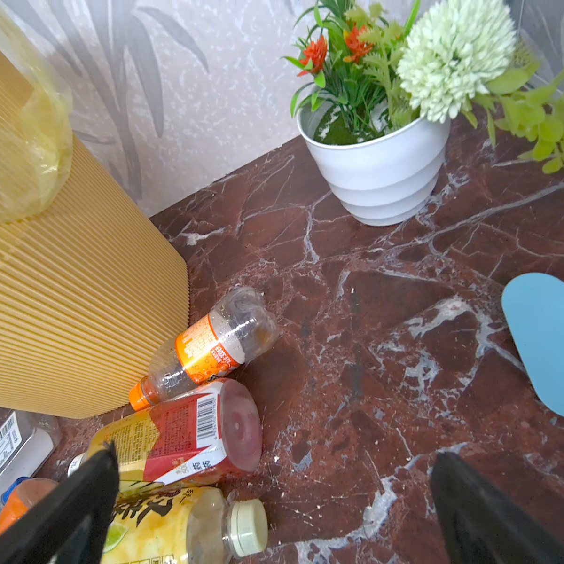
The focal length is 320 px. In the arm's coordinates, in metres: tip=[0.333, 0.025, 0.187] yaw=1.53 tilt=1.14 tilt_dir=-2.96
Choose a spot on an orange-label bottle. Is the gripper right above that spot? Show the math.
Orange-label bottle: pixel (205, 359)
Going straight down, the gripper lands at: (375, 501)
Error right in the image: about -0.121 m
Error up in the image: about 0.103 m
Image right, in the arm's axes = (cos(yaw), sin(yaw)) = (cos(1.53), sin(1.53)) = (0.041, 0.999)
Image up, in the arm's axes = (-sin(yaw), cos(yaw)) = (-0.999, 0.041)
Move = error right * image right + error up * image up = -0.121 * (0.041, 0.999) + 0.103 * (-0.999, 0.041) = (-0.108, -0.117) m
New position = tip + move = (0.333, 0.025) + (-0.108, -0.117) = (0.225, -0.092) m
Distance to move = sqrt((-0.108)^2 + (-0.117)^2) = 0.159 m
Lined up (within 0.02 m)? 0.159 >= 0.02, so no
